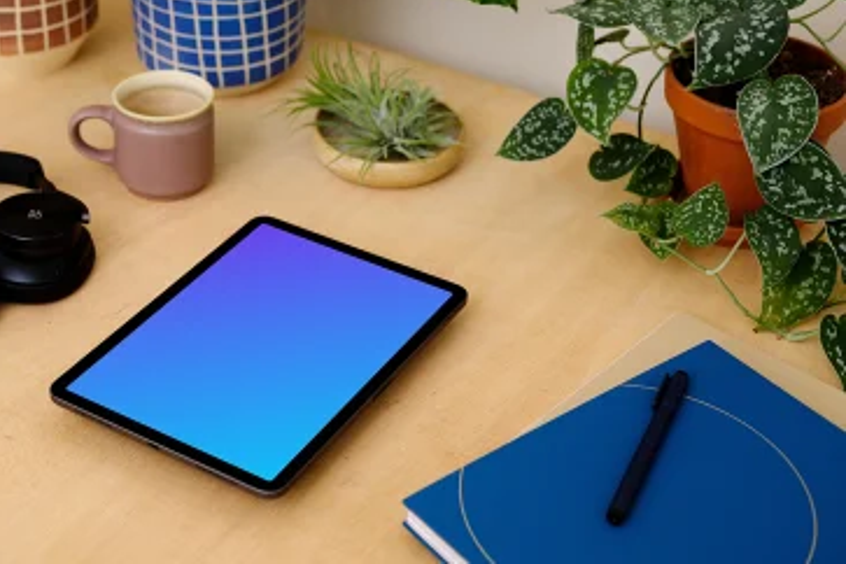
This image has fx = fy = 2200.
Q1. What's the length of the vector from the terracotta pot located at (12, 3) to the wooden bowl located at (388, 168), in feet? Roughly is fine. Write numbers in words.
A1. One foot

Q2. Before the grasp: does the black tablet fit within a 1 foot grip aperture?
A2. Yes

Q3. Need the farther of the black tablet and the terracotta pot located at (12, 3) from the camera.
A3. The terracotta pot

